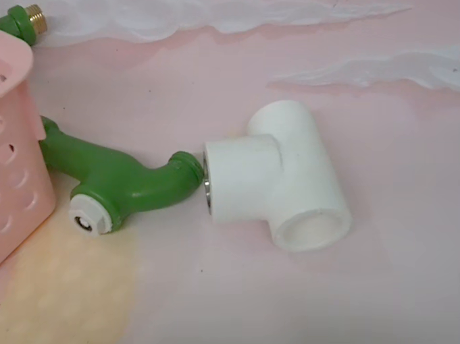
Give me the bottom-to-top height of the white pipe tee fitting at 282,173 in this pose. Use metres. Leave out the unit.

0.039

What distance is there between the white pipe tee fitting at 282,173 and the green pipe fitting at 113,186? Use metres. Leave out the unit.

0.079

